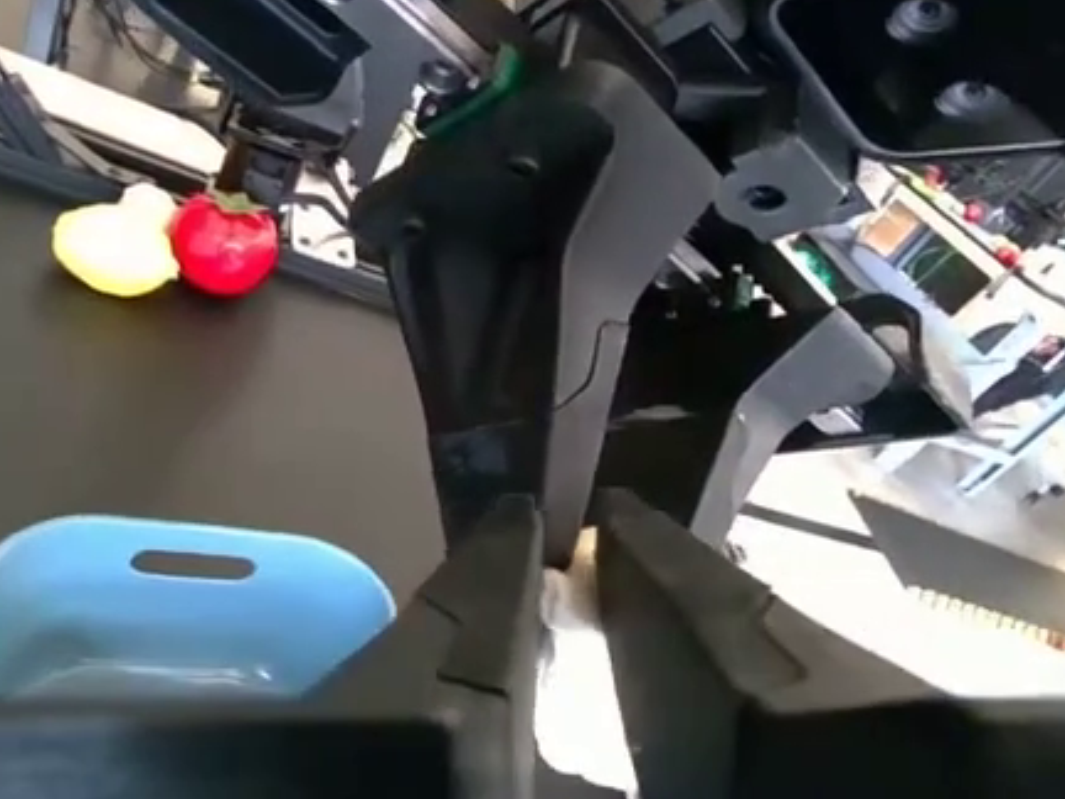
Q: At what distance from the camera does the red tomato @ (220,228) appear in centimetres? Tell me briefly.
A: Roughly 50.8cm.
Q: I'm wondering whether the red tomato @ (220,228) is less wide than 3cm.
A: no
